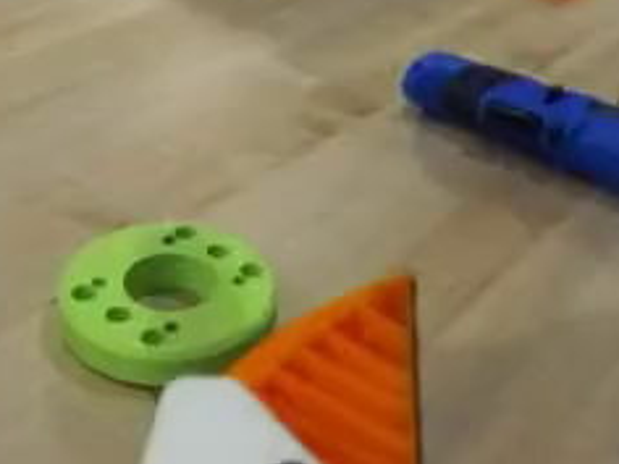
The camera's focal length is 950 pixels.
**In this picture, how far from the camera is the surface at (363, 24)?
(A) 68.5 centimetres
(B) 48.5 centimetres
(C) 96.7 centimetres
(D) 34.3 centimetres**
A

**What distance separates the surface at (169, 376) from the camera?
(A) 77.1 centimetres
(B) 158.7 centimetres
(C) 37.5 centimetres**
C

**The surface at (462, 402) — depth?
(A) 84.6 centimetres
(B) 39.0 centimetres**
B

